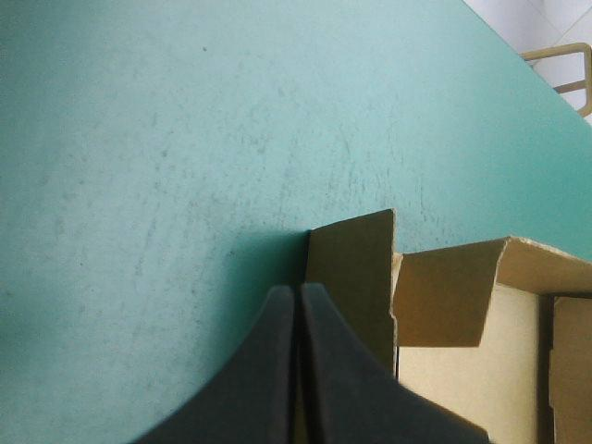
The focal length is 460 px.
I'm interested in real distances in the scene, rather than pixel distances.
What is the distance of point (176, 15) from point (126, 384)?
0.773ft

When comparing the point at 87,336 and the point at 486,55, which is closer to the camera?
the point at 87,336

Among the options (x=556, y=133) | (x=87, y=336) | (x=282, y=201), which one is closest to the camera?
(x=87, y=336)

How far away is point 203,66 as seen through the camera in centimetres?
31.9

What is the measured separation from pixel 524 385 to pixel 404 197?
9.24 inches

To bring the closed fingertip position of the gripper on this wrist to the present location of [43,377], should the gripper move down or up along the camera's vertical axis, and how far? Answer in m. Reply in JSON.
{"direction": "down", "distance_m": 0.059}

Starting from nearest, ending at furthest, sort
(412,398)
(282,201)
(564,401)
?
(412,398), (282,201), (564,401)

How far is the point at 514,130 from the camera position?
1.896 ft

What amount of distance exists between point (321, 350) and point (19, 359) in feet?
0.681

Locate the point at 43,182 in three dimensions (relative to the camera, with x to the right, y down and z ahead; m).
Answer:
(-0.134, -0.009, 0.247)

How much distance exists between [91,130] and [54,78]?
34 mm

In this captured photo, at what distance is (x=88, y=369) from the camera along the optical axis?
0.247 meters

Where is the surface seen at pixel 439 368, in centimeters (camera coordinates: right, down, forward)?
(12.8, 14.8, 40.2)

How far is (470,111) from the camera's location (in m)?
0.521

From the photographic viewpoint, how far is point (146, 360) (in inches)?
10.45

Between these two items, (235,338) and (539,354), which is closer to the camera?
(235,338)

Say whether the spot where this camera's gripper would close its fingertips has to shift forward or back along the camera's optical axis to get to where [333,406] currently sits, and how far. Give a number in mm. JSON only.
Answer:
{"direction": "back", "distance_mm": 53}

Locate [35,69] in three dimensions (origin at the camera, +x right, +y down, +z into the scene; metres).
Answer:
(-0.141, -0.071, 0.254)

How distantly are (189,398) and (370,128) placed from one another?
26.6 centimetres

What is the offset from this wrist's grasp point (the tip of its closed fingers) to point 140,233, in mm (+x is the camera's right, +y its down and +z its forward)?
(-93, -11, 155)

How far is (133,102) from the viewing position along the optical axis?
285mm

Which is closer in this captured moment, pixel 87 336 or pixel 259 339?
pixel 259 339

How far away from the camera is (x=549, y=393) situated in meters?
0.488

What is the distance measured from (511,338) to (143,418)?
0.371 meters

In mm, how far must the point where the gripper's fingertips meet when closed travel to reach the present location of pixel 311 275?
214

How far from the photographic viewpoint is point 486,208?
0.510 metres

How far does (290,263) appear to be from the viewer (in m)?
0.338
